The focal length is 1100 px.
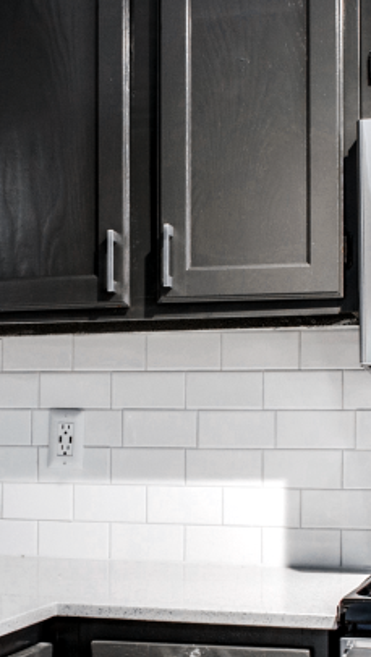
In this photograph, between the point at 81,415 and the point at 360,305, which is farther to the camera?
the point at 81,415

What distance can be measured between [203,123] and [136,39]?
0.21 meters

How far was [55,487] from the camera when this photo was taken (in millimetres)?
2428

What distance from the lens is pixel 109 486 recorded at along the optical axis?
2.40m

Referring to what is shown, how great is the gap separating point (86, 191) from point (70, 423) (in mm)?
552

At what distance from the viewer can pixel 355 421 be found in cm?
228

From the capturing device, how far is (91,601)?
1772mm

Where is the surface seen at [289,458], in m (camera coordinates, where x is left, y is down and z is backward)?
(-0.22, 0.27, -2.31)

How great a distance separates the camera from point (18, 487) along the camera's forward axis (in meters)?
2.45

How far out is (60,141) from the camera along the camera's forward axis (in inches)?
85.0

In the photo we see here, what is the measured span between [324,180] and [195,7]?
410mm

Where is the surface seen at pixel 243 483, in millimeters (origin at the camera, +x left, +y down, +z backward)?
(-124, 327, -2331)

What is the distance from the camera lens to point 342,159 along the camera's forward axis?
207 cm

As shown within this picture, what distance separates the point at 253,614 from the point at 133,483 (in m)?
0.73

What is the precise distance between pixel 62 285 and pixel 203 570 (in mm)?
642

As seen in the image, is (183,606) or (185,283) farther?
(185,283)

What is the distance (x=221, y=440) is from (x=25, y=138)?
736 millimetres

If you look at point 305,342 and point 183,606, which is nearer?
point 183,606

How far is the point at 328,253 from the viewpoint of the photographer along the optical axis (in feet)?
6.69

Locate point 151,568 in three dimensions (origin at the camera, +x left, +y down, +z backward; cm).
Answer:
(7, 49, -223)

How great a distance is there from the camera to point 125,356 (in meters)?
2.42
